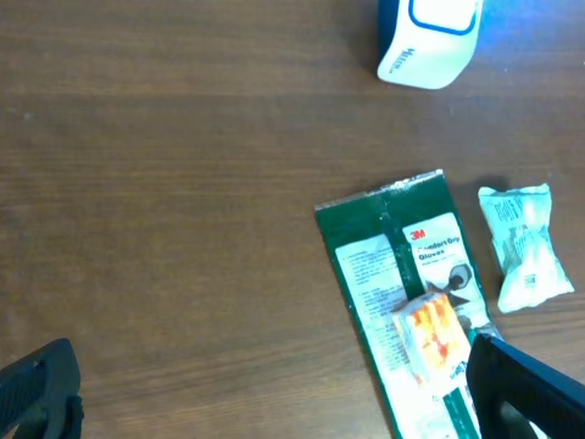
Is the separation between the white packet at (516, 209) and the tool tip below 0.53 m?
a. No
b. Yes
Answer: b
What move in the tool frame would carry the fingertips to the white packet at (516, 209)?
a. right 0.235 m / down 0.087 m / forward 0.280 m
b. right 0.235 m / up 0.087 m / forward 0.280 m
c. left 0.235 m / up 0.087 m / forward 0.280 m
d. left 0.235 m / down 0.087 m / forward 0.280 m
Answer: a
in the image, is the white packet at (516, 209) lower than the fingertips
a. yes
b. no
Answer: b
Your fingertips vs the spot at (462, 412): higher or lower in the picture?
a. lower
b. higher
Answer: b
